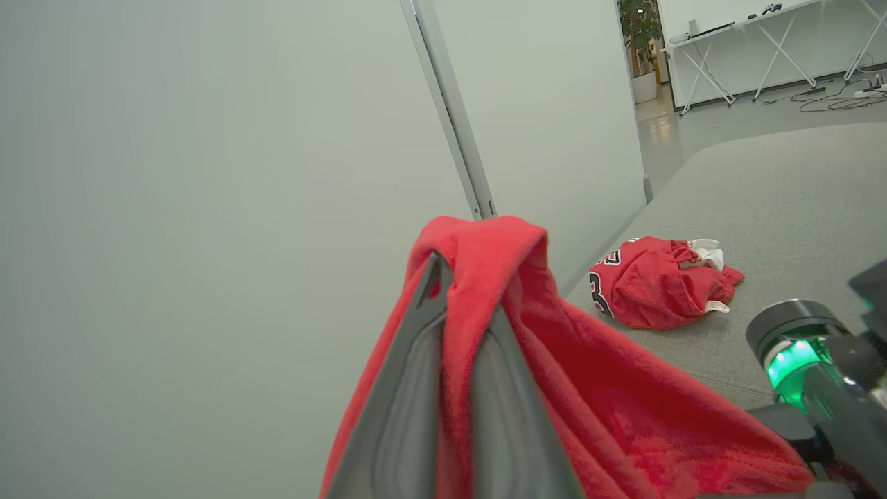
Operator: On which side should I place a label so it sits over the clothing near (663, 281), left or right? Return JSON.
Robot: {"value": "right"}
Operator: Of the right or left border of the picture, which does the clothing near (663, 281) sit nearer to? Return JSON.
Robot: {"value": "right"}
